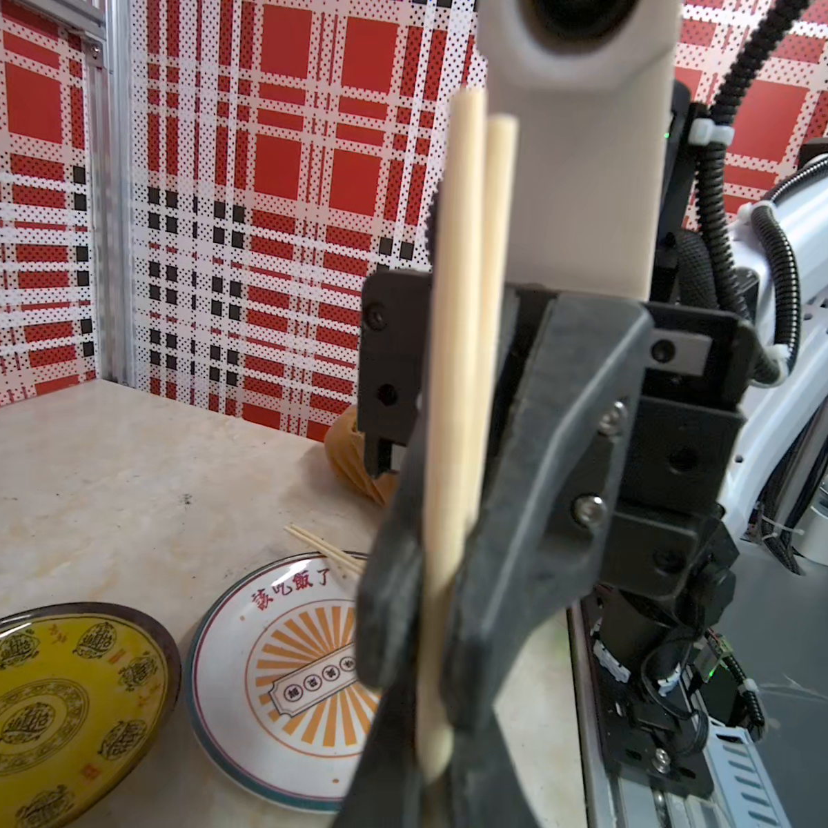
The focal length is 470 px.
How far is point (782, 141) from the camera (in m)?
0.531
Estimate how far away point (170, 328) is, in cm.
74.6
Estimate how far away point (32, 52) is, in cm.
55.6
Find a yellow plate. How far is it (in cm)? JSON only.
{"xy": [5, 731], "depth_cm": 25.7}
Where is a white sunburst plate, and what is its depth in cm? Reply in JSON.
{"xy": [281, 705], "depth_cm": 30.0}
